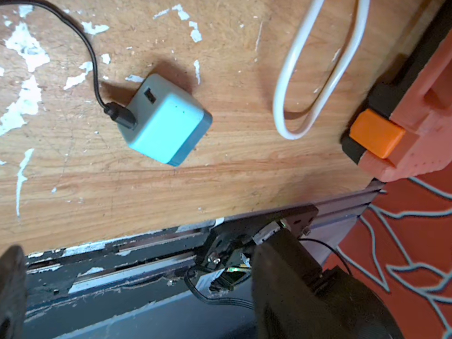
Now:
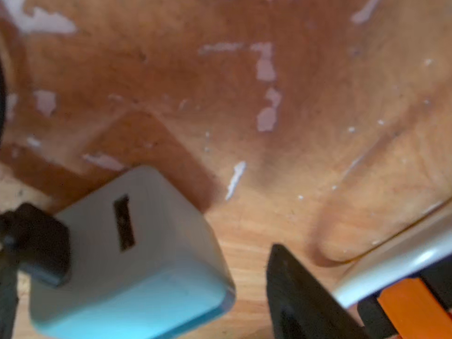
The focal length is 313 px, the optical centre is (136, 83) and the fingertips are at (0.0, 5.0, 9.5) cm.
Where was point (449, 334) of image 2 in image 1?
[394, 133]
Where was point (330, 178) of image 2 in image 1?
[249, 55]
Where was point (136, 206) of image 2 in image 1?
[153, 88]
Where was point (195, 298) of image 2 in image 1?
[189, 114]
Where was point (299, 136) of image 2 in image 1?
[216, 38]
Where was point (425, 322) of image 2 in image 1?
[379, 134]
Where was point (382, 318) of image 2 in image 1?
[355, 145]
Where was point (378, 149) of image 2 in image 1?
[266, 30]
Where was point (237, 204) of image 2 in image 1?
[206, 85]
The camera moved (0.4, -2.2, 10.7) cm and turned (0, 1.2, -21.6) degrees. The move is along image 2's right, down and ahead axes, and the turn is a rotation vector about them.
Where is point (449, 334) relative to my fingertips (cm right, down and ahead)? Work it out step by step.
In image 1: (394, 133)
Lens distortion: small, but non-square pixels can throw off triangulation
Estimated depth ≈ 21.0 cm
Right of the camera ≈ 21.1 cm
Down from the camera ≈ 15.9 cm
From the fingertips = (right, down, depth) − fingertips = (21.1, 15.9, 21.0) − (0.0, 5.0, 9.5) = (21.1, 10.9, 11.5) cm
Between the fingers? no
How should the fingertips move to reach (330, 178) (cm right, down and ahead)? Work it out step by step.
In image 1: (249, 55)
Lens distortion: small
With the camera's turn undone = (249, 55) rotated by (0, -1.2, 21.6) degrees = (244, 97)
Disparity in x = 244 − 330 = -86 px
Pixels from centre = 244 − 136 = 108 px
Depth = (focal length × move right − pixels from centre × move ahead) ÷ disparity = (313 × 0.4 − 108 × 10.7) ÷ (-86) = (125.2 − 1155.6) ÷ (-86) = -1030.4 ÷ (-86) = 12.0 cm
Right of the camera ≈ 7.4 cm
Down from the camera ≈ 3.5 cm
From the fingertips = (right, down, depth) − fingertips = (7.4, 3.5, 12.0) − (0.0, 5.0, 9.5) = (7.4, -1.5, 2.5) cm
Between the fingers? no
